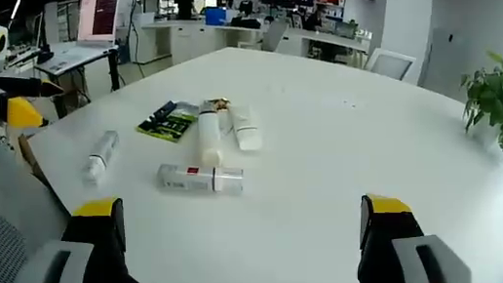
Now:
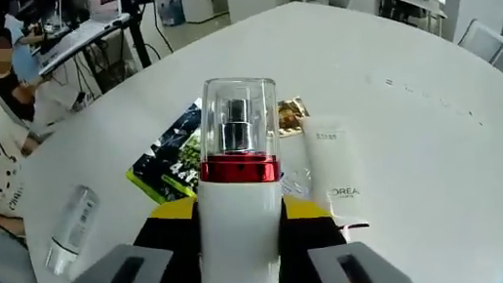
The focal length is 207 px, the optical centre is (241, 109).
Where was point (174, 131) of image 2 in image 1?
[161, 111]
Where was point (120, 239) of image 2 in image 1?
[137, 154]
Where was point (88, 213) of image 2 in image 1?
[114, 144]
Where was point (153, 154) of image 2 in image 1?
[150, 120]
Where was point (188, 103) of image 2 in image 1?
[166, 100]
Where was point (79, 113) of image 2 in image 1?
[81, 108]
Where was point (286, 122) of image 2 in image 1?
[219, 107]
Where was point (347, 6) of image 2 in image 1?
[274, 49]
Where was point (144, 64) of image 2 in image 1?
[115, 87]
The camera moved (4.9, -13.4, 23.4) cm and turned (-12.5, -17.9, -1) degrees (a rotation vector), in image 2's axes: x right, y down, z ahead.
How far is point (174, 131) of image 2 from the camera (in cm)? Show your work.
Match in image 1: (161, 111)
Lens distortion: small
Corrected for the turn = (161, 111) rotated by (12.5, 17.9, 1) degrees = (229, 65)
Shift in y = 65 − 131 = -66 px
Pixels from centre = 65 − 109 = -44 px
Depth = (focal length × move down − pixels from centre × move ahead) / shift = (207 × (-13.4) − (-44) × 23.4) / (-66) = (-2773.8 − (-1029.6)) / (-66) = -1744.2 / (-66) = 26.4 cm
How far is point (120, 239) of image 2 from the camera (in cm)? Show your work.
Match in image 1: (137, 154)
Lens distortion: too large to triangulate
Depth by eye ≈ 15.4 cm
